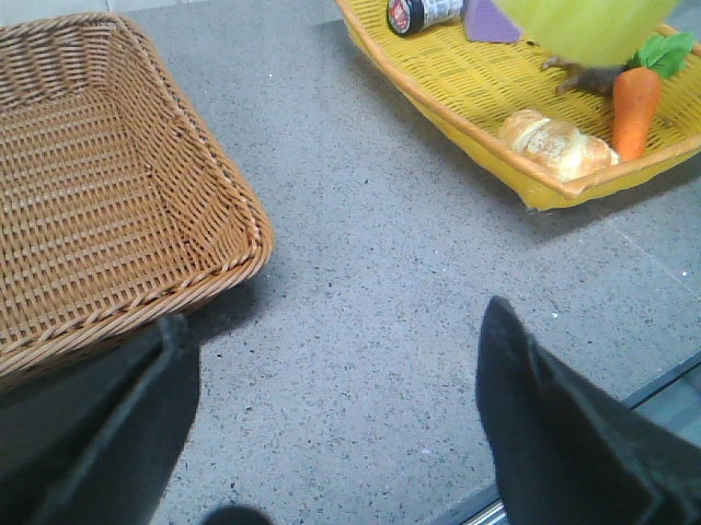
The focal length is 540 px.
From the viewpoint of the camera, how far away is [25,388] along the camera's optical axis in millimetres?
304

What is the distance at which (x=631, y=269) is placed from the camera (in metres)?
0.403

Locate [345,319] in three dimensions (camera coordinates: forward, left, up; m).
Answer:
(0.355, 0.004, -0.054)

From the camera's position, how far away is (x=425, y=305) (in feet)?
1.204

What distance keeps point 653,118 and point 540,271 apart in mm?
208

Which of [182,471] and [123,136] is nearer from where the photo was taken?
[182,471]

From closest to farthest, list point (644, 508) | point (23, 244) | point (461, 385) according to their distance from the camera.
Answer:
point (644, 508) → point (461, 385) → point (23, 244)

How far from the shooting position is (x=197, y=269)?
0.360 metres

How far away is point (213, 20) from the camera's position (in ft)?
2.093

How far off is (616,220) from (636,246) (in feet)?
0.096

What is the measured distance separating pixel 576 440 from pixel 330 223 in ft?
1.121

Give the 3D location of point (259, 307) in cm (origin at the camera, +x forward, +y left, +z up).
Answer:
(35.6, 6.1, -4.6)

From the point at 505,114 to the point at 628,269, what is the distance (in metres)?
0.200

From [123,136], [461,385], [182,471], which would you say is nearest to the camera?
[182,471]

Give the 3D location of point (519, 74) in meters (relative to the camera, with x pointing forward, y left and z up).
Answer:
(0.580, -0.181, 0.176)

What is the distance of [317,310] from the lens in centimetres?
35.9

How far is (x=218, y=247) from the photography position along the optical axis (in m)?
0.352

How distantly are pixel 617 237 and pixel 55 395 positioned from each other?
0.431 metres

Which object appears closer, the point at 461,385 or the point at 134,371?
the point at 134,371

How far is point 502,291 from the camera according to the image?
38.1 cm

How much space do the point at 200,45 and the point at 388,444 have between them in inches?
18.83

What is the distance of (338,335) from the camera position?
1.135ft

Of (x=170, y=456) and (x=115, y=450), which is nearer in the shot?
(x=115, y=450)
